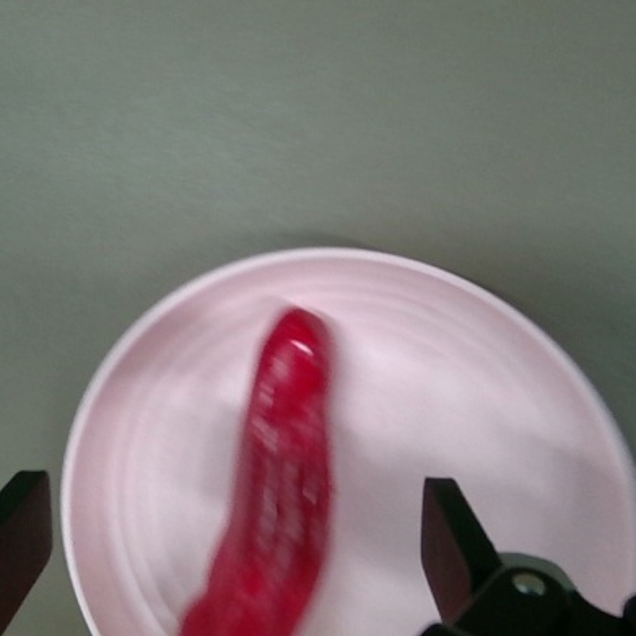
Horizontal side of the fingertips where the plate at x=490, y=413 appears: right
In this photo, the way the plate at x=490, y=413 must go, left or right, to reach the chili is left.
